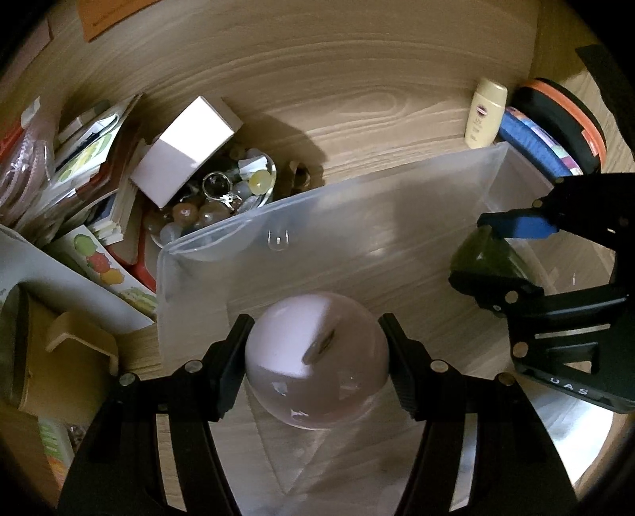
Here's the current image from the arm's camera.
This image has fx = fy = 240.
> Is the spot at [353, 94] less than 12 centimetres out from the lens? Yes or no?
no
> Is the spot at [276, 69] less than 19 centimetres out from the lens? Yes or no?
yes
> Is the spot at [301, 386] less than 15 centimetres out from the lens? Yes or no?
yes
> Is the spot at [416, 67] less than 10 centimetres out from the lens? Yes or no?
no
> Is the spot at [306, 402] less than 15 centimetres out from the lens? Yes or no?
yes
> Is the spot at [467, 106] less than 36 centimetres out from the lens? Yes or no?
yes
